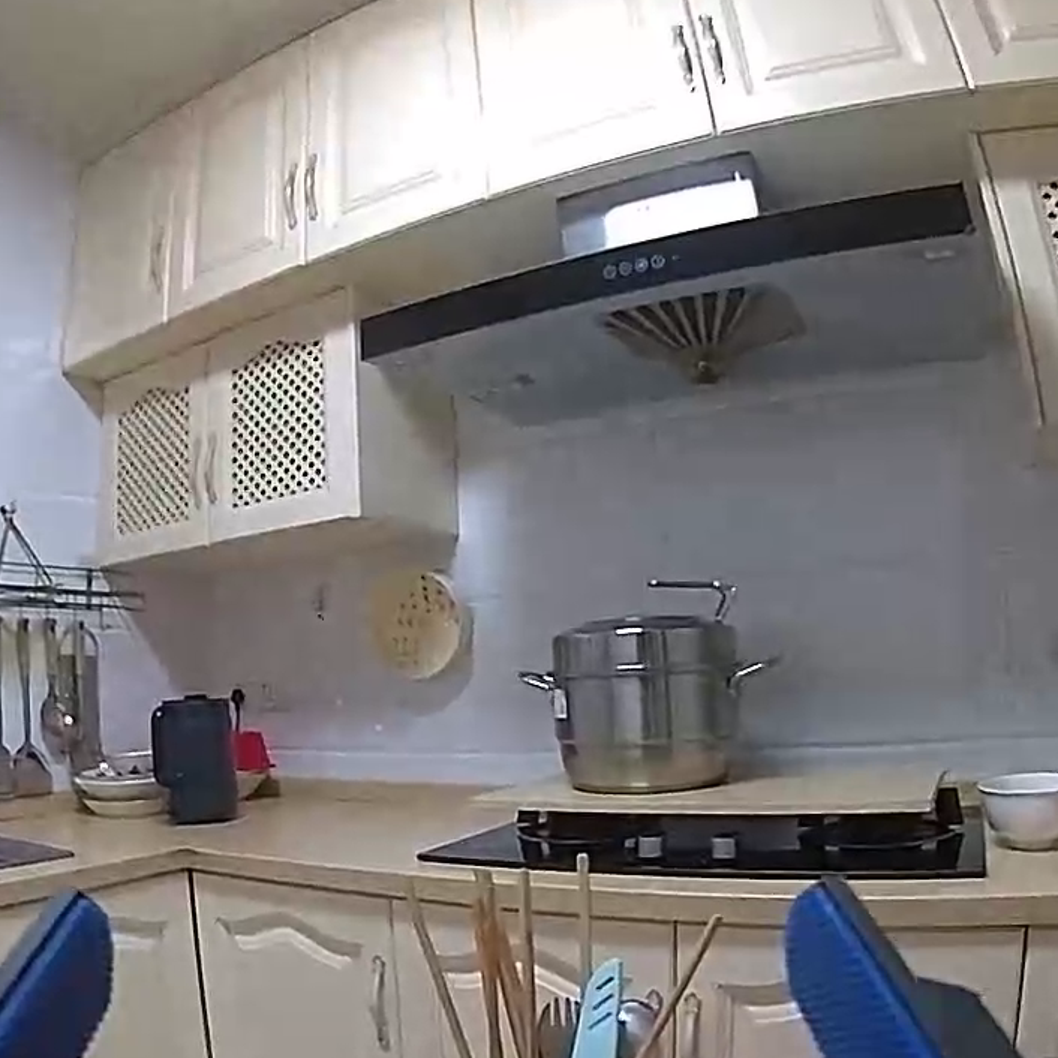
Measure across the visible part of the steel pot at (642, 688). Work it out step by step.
Real size ≈ 29.0 cm
Edges: (559, 753), (736, 652)
Size in pixels = √((736 - 559)² + (753 - 652)²) = 204 px
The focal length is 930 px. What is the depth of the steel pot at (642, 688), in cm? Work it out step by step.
Distance from the camera = focal length · real size / size in pixels = 930 · 29.0 / 204 = 132.2 cm
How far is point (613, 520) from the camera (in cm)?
165.4
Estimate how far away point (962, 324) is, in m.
1.18
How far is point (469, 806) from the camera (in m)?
1.67
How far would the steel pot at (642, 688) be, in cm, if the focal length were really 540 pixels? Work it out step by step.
Distance from the camera = focal length · real size / size in pixels = 540 · 29.0 / 204 = 76.8 cm
